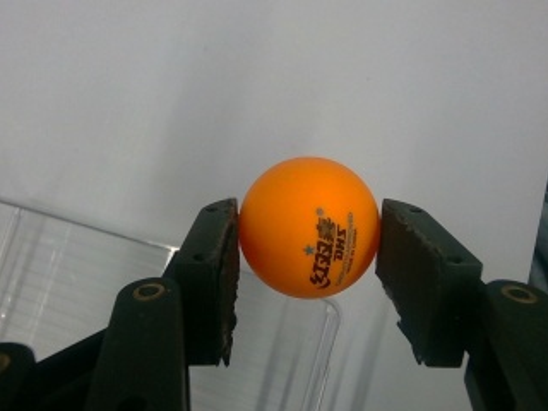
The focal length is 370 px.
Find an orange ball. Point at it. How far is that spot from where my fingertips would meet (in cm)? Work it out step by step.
Where the fingertips would meet: pixel (309, 230), depth ≈ 11.4 cm
Orange ball: pixel (309, 211), depth ≈ 7.9 cm
Forward = object depth − fingertip depth = 7.9 − 11.4 = -3.5 cm
Right of the fingertips ≈ -0.3 cm
Down from the fingertips ≈ -0.6 cm
Total distance = √(forward² + right² + down²) = √((-3.5)² + (-0.3)² + (-0.6)²) = 3.6 cm
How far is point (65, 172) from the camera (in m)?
0.293
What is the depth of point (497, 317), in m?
0.061
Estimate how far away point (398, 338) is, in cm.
24.8
